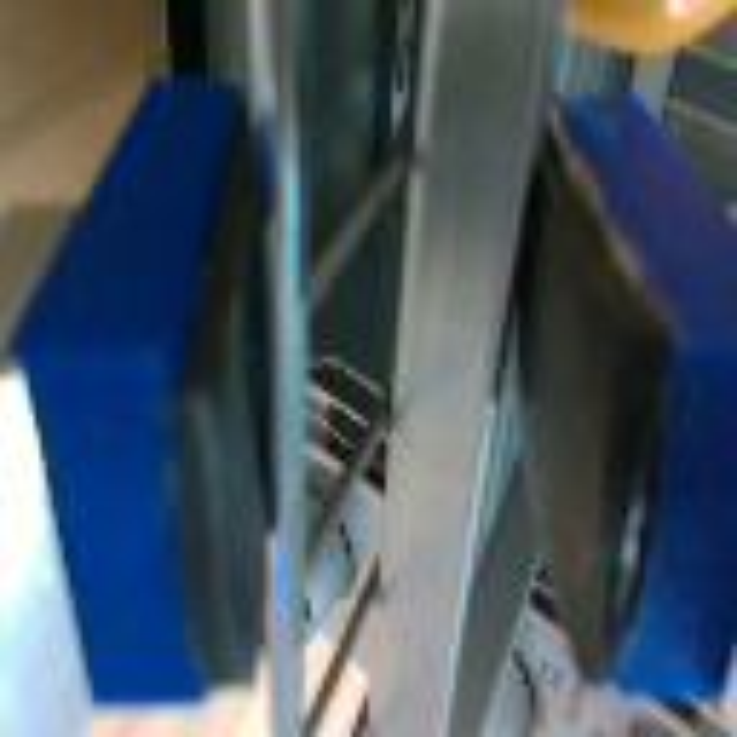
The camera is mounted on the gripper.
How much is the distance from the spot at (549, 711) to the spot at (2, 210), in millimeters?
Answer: I'd say 192 mm.
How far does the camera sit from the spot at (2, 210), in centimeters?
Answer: Roughly 17.5 cm from the viewpoint.
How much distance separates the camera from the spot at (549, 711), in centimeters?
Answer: Estimated at 22.9 cm.
